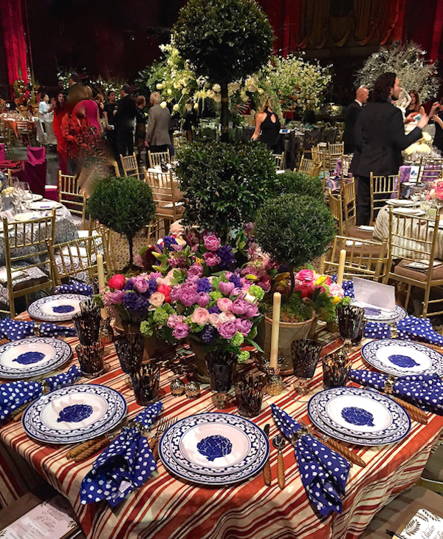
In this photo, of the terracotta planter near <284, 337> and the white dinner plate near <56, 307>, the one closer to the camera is the terracotta planter.
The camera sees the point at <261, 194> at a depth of 7.6 feet.
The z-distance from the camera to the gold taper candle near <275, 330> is 7.3 feet.
